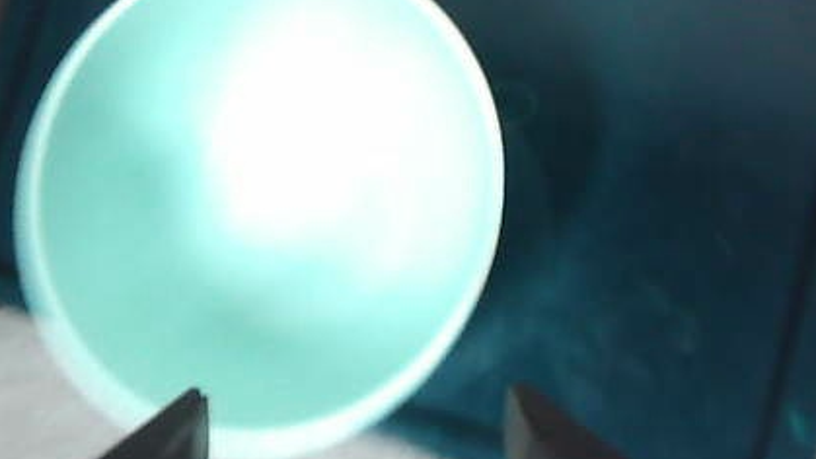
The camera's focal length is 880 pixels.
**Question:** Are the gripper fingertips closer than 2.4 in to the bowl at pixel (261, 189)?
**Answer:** No

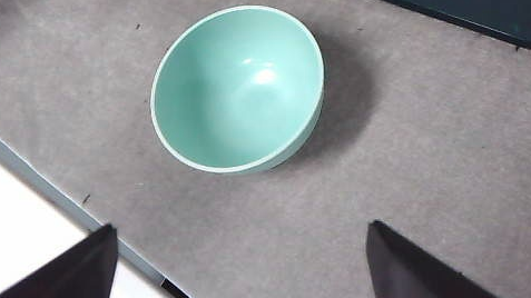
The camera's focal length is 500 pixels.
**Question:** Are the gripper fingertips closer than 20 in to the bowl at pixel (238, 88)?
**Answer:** Yes

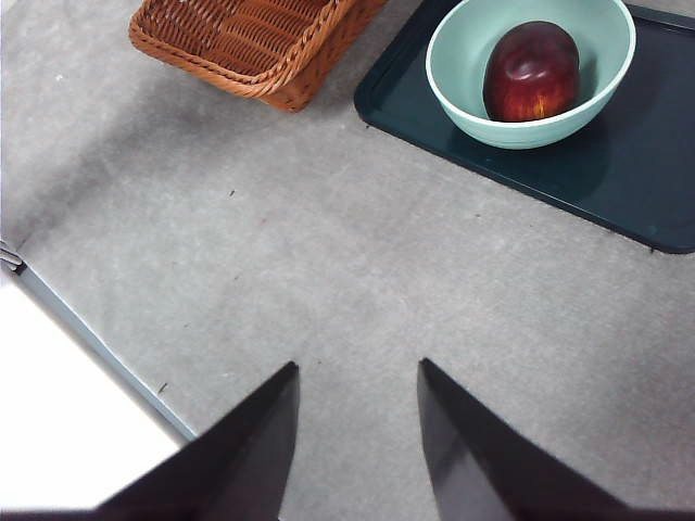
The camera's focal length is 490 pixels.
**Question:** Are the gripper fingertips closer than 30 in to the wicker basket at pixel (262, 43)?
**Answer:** Yes

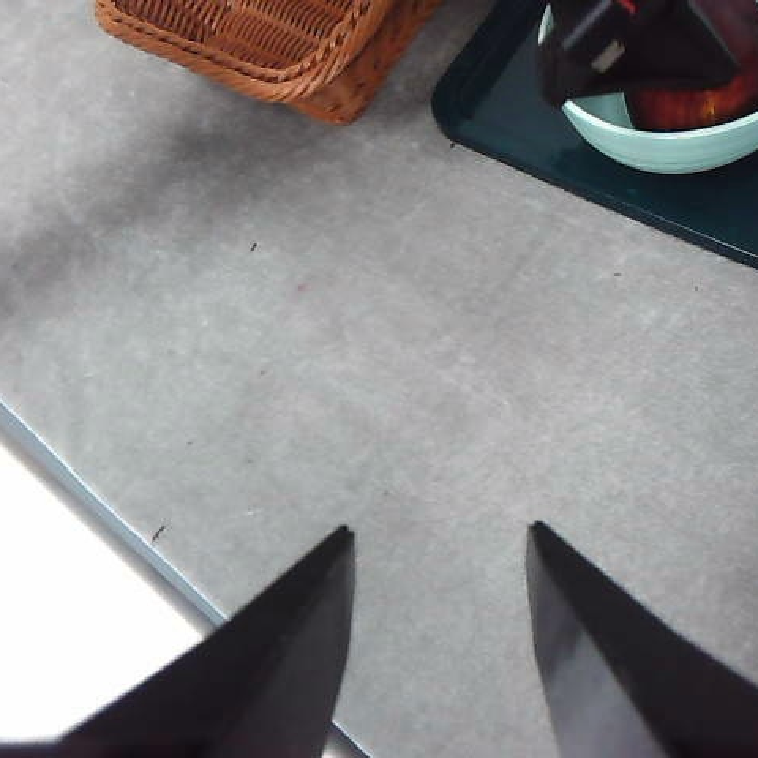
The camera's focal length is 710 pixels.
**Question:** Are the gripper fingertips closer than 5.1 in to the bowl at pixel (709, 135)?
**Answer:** No

